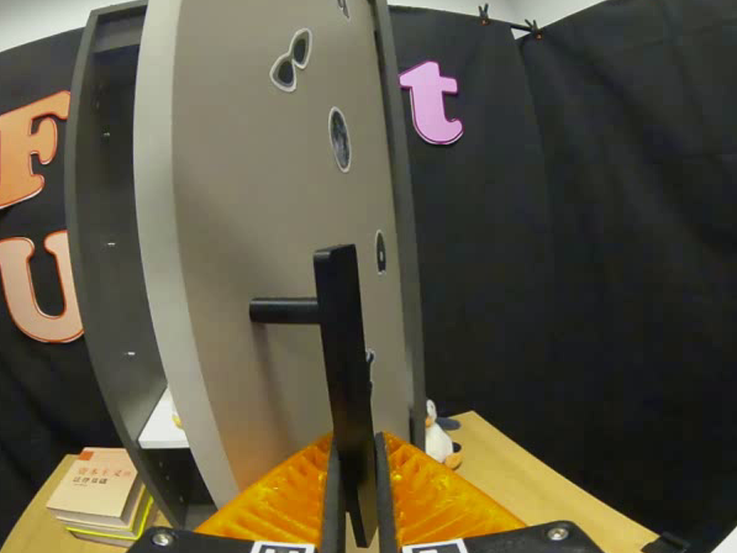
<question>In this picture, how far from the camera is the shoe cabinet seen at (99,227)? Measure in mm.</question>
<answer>389</answer>
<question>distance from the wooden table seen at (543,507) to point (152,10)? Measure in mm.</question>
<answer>778</answer>
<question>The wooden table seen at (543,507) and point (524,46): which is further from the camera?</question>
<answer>point (524,46)</answer>
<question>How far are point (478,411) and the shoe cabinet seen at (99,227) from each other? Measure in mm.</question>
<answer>1067</answer>
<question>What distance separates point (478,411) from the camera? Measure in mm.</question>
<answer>1083</answer>
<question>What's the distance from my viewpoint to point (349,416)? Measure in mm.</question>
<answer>122</answer>
